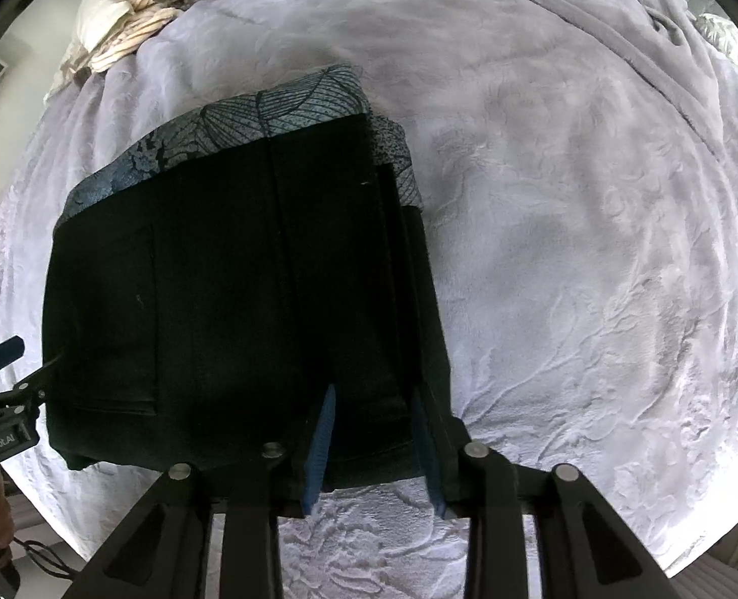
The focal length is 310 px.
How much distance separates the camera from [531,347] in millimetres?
138

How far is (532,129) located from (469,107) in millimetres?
45

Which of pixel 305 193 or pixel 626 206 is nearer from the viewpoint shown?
pixel 305 193

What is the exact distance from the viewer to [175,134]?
0.121 meters

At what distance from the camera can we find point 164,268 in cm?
12.5

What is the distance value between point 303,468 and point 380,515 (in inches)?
3.59

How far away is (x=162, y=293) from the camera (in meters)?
0.124

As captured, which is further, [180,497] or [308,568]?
[308,568]

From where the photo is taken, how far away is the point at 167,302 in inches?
4.87

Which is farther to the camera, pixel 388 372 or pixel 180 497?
pixel 388 372

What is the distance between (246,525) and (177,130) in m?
0.171

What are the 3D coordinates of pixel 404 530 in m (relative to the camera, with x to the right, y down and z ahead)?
(0.018, 0.119, 0.125)

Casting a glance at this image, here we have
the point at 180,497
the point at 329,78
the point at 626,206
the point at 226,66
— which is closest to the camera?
the point at 180,497

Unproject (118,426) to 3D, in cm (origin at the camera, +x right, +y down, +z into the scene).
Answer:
(-14.2, 7.0, 12.0)

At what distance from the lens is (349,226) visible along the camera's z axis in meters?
0.116

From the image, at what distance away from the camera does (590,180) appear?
0.152 metres

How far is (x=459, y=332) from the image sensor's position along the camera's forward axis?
0.144 m

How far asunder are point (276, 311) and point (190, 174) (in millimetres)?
84

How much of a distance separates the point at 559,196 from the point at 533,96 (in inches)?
3.54

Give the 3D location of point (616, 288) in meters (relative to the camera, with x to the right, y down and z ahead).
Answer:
(0.145, -0.008, 0.138)

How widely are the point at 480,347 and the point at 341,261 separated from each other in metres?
0.079

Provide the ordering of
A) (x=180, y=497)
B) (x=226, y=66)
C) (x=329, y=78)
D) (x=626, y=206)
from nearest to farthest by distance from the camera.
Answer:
(x=180, y=497), (x=329, y=78), (x=626, y=206), (x=226, y=66)

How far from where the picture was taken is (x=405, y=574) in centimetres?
11.7
